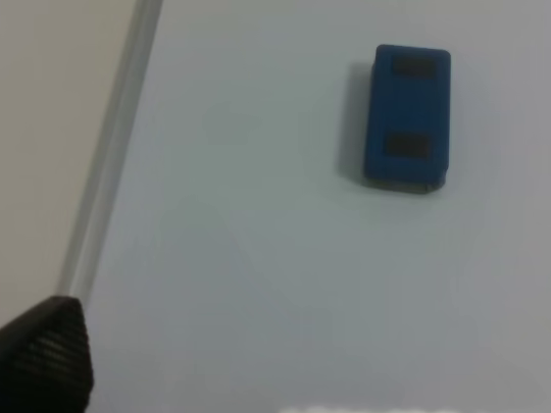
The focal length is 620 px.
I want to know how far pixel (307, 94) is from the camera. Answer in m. That's 0.425 m.
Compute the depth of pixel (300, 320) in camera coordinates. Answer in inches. 13.3 in.
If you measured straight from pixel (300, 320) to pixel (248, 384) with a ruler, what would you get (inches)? Around 1.7 in.
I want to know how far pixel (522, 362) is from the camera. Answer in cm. I'd estimate 32.1 cm.
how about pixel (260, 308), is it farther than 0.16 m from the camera yes
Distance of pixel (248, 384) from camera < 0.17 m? no
